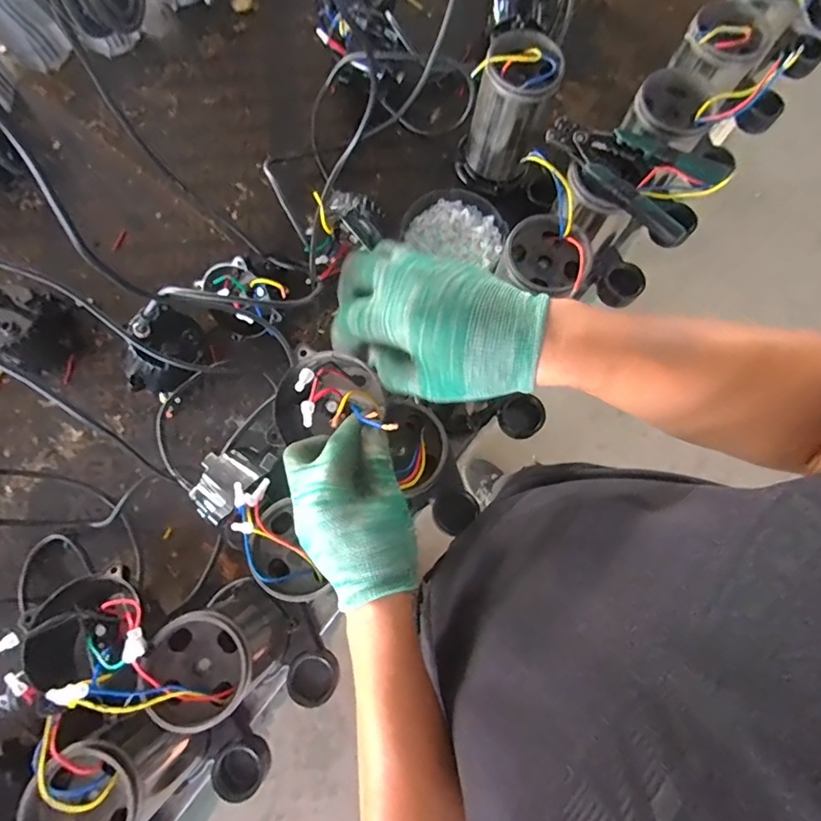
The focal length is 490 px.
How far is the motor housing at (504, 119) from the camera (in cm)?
64.7
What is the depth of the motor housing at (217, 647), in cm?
48.7
